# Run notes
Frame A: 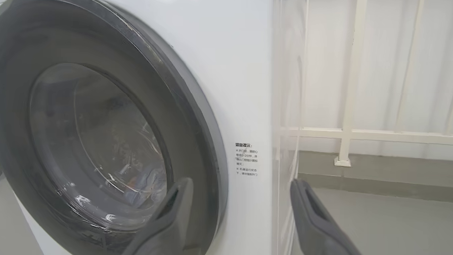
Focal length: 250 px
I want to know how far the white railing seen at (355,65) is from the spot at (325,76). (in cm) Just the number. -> 14.9
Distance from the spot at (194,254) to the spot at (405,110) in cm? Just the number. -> 115.8
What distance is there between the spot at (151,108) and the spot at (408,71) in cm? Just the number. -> 114.0
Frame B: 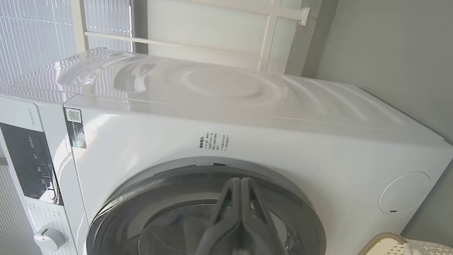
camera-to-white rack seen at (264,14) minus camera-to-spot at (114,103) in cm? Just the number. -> 85.6
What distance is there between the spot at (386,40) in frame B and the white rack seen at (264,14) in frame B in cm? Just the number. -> 64.5
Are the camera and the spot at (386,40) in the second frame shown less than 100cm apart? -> yes
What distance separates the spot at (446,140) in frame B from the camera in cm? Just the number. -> 49.3
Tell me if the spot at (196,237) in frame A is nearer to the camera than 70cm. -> yes
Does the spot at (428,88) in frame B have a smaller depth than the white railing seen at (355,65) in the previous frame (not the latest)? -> yes
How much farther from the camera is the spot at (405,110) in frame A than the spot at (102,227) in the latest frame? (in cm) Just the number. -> 67.1
